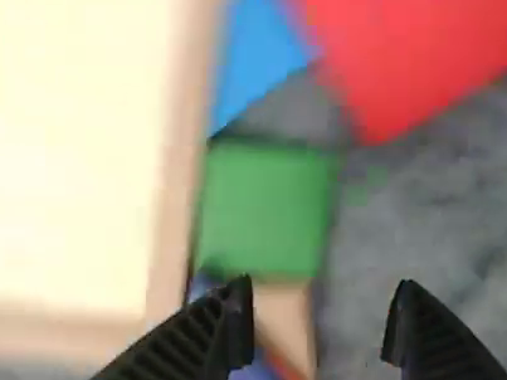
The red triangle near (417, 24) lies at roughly fifteen centimetres from the camera.
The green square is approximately four centimetres in width.
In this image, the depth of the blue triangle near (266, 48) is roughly fifteen centimetres.
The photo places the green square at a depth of sixteen centimetres.
